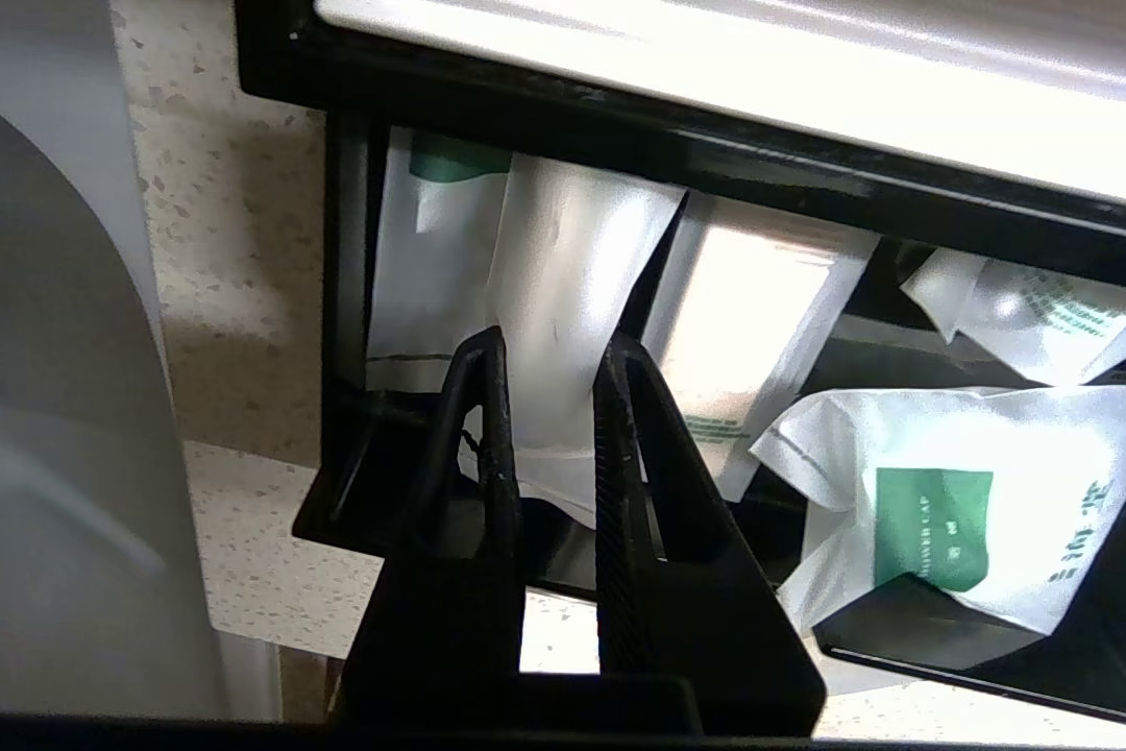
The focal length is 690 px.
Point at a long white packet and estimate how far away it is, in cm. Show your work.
Position in the image: (963, 483)
Edge pixels: (955, 389), (959, 600)
Span in pixels = sqrt((959 - 955)**2 + (600 - 389)**2) = 211 px
Physical span ~ 4.5 cm
Distance = focal length * physical span / span in pixels = 690 * 4.5 / 211 = 14.7 cm
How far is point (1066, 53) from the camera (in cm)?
8.6
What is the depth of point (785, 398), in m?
0.16
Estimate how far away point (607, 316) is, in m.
0.13
